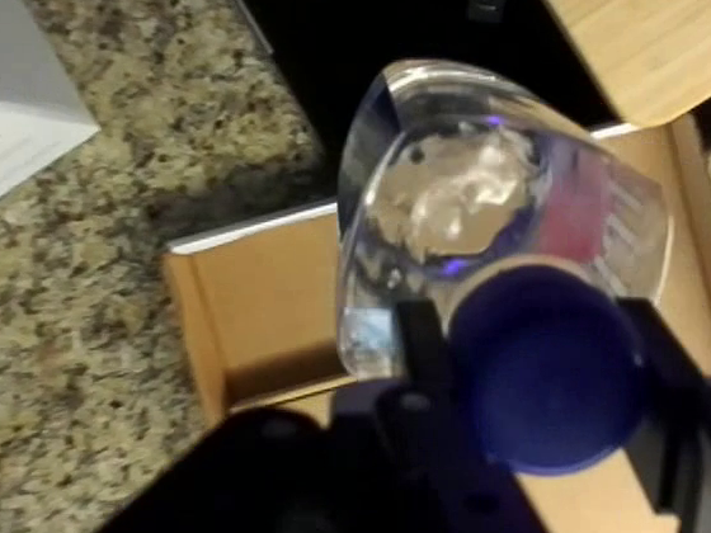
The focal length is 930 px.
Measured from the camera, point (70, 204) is 606 mm away.
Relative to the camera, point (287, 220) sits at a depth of 575 mm.
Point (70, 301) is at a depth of 611 mm.
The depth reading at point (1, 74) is 468 mm.
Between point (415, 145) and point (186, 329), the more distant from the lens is point (186, 329).
